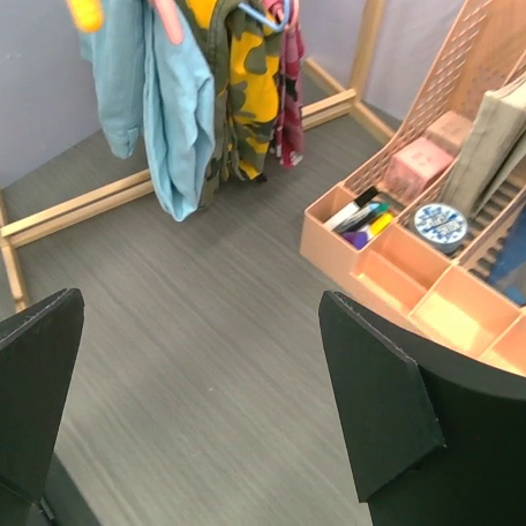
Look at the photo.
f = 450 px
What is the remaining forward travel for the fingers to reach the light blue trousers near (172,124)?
29.7 cm or so.
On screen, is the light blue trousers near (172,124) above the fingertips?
Yes.
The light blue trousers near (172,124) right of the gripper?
No.
